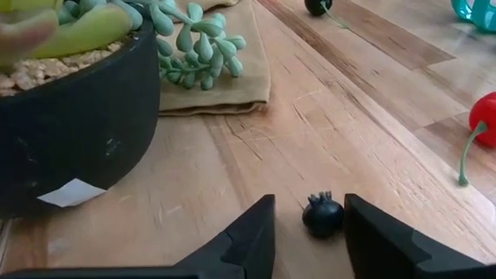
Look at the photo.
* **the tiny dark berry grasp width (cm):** 1.5
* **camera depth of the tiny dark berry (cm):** 10.2
